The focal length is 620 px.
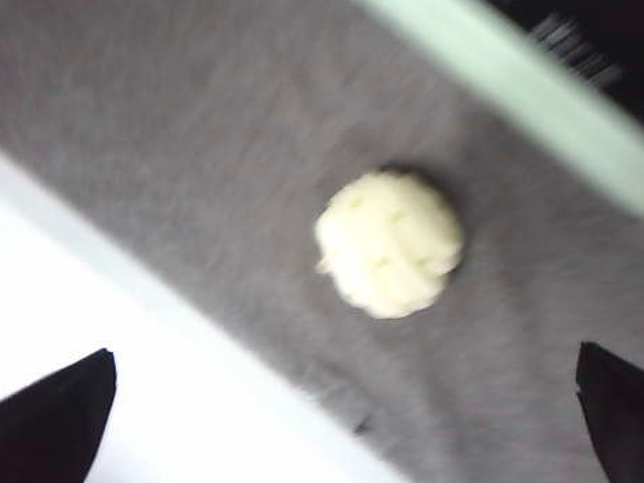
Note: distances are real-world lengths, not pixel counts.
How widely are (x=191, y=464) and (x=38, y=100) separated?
0.172 meters

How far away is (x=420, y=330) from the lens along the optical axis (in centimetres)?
26.4

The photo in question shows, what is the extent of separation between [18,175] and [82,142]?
33mm

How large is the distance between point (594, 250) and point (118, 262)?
20.1cm

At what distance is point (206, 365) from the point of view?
277 mm

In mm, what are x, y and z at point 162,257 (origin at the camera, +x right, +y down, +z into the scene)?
(-69, 7, 274)

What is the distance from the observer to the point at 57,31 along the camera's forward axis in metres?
0.267

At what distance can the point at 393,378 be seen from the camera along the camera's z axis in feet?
0.878

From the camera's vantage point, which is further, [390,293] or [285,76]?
[285,76]

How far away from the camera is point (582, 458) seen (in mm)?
261

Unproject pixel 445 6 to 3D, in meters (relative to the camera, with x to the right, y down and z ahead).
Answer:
(0.039, -0.075, 0.195)

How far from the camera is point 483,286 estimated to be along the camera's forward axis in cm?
25.9

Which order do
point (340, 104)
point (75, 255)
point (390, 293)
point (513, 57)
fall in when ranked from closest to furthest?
point (513, 57) → point (390, 293) → point (340, 104) → point (75, 255)

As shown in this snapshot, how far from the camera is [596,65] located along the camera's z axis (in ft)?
0.624

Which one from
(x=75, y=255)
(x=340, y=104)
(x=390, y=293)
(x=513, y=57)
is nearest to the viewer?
(x=513, y=57)

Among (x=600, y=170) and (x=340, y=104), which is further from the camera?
(x=340, y=104)

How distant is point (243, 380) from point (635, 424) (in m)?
0.197

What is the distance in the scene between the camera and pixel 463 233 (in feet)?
0.845

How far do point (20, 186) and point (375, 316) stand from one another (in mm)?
164

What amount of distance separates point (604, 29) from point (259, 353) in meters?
0.183

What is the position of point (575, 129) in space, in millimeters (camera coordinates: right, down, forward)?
(81, -36, 195)

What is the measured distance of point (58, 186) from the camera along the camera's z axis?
0.904ft
